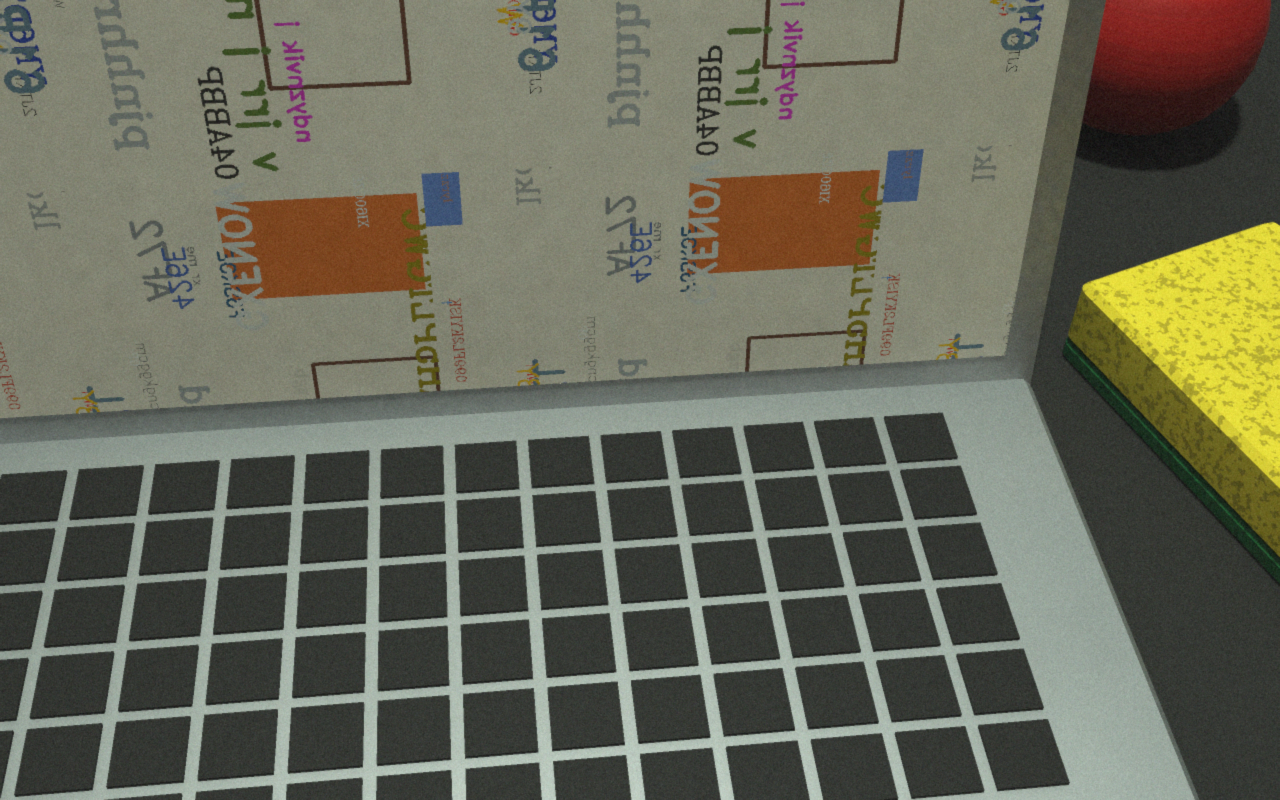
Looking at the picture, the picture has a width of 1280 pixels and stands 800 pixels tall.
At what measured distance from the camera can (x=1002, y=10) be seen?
346mm

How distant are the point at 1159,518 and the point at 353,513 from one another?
8.23 inches

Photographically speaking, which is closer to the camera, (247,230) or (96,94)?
(96,94)

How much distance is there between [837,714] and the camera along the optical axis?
0.335 metres

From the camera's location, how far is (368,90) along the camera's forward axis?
1.116 ft

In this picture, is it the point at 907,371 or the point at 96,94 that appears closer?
the point at 96,94

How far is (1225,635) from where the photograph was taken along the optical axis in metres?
0.368

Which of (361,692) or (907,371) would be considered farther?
(907,371)

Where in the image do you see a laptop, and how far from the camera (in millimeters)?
(547, 405), 399 millimeters

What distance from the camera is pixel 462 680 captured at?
339mm

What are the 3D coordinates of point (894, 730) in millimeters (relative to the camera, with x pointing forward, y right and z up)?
(334, 57, -74)

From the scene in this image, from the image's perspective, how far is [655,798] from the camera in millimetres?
320

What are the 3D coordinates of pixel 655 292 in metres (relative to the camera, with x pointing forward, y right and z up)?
(0.381, 0.004, 0.027)

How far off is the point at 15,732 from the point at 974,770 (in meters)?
0.210

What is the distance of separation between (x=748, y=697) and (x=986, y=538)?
7.8 centimetres

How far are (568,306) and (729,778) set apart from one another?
126 millimetres

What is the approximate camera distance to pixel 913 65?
13.84 inches

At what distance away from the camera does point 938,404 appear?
0.405m
